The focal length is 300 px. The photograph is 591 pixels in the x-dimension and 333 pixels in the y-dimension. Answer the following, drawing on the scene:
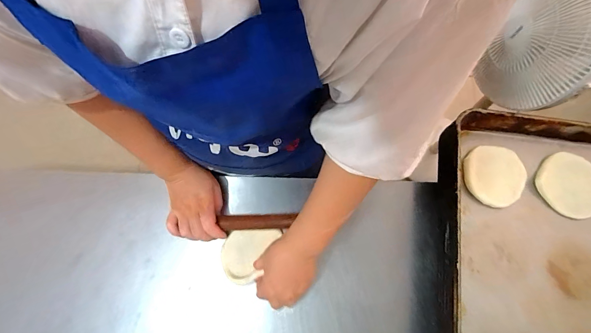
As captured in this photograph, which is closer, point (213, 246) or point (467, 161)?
point (467, 161)

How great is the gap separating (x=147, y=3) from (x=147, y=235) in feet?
1.522

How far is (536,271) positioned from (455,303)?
16.4 cm

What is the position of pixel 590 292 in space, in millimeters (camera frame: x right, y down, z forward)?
(448, 191, 437)

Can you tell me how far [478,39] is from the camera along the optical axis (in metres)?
0.213

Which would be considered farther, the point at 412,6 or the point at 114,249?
the point at 114,249

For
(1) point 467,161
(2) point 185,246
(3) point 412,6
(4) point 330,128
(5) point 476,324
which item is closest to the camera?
(3) point 412,6

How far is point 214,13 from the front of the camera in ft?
0.632

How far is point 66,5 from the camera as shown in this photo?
0.198 metres

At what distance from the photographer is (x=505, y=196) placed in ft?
1.580

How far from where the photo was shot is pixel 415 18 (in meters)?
0.192

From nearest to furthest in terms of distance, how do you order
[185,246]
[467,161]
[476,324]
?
[476,324], [467,161], [185,246]

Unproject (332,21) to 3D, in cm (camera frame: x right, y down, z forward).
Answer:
(2.5, -9.5, 19.9)

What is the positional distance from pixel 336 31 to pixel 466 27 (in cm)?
9.3

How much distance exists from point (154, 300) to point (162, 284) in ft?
0.086

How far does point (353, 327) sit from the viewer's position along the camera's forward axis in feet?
1.602

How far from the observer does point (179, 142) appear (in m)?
0.459

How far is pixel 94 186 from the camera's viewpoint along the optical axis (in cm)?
56.3

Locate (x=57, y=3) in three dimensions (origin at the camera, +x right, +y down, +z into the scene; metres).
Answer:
(-0.149, -0.102, 0.197)

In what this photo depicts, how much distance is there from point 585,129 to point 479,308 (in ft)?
1.124

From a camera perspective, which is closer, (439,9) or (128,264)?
(439,9)

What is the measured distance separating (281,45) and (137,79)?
94 millimetres

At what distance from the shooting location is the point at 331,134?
1.086 feet
